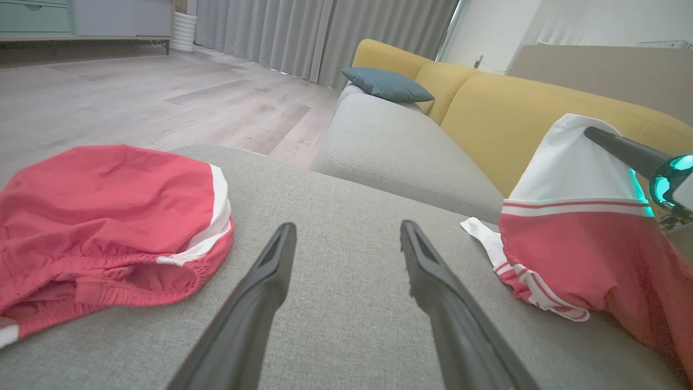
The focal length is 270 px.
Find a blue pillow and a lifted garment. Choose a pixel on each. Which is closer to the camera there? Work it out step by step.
Blue pillow: pixel (386, 83), depth ≈ 161.9 cm
Lifted garment: pixel (574, 244), depth ≈ 27.1 cm
Compare the depths: 27.1 < 161.9
Closer: lifted garment
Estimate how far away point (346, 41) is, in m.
3.271
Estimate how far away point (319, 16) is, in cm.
313.2
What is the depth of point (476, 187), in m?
0.717
